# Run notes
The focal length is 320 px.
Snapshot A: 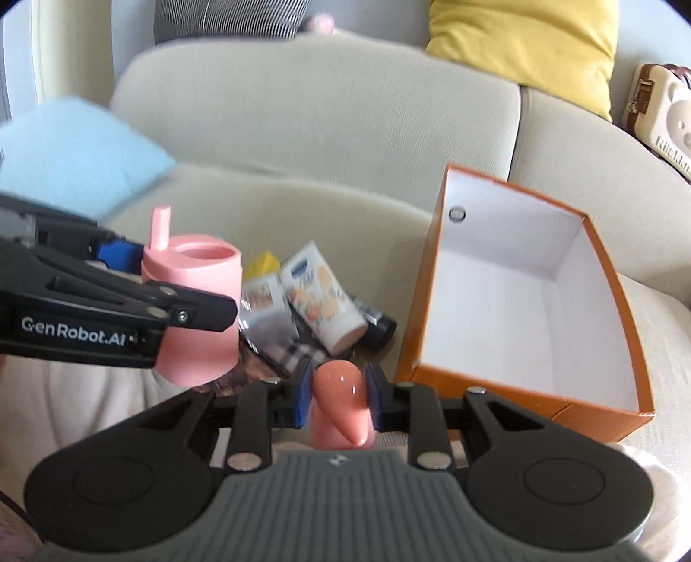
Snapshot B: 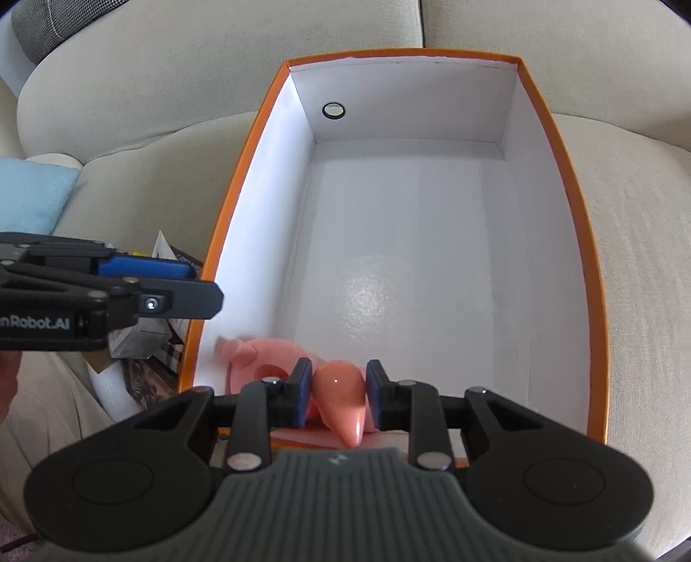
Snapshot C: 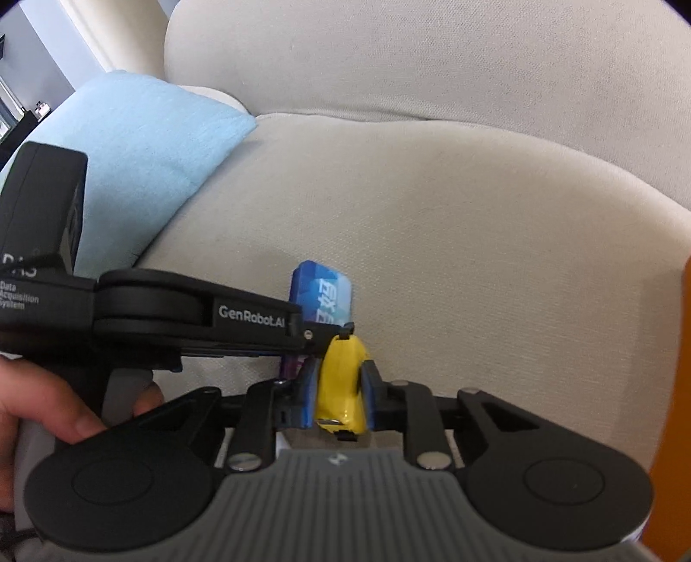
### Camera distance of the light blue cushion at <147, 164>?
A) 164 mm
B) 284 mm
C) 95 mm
B)

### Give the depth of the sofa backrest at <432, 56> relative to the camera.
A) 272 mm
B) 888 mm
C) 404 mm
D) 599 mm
A)

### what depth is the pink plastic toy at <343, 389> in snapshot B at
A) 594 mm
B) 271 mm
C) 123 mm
C)

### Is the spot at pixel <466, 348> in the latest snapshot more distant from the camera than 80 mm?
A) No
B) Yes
B)

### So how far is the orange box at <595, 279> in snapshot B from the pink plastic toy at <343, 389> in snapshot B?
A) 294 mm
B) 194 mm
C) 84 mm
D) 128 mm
D)

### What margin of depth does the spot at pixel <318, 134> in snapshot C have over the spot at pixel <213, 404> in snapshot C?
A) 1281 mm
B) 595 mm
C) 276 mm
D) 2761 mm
C)

